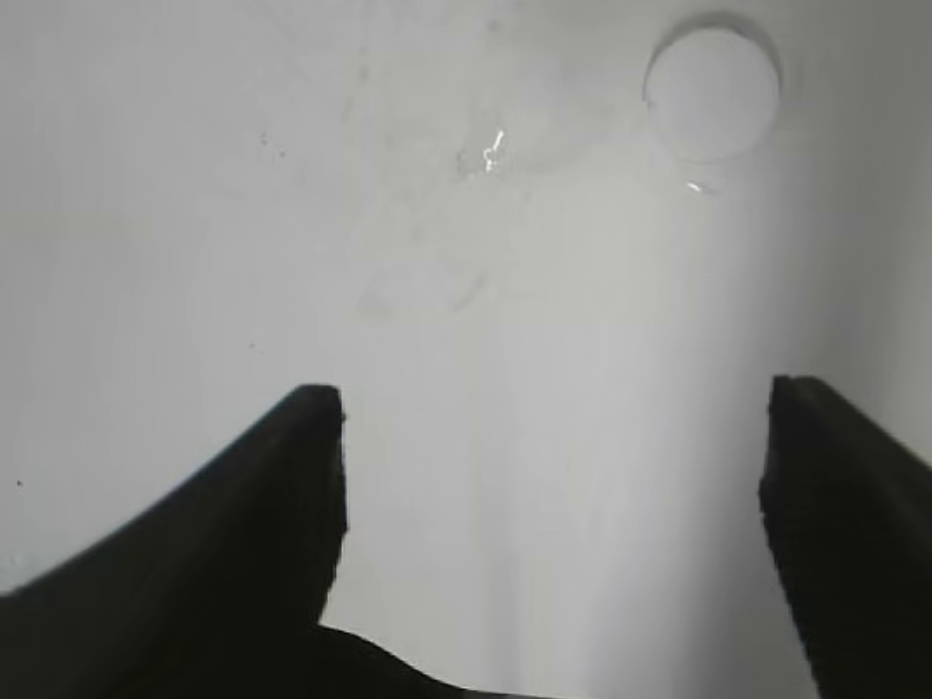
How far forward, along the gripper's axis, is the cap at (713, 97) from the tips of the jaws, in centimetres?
14.8
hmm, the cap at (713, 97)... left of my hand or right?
right
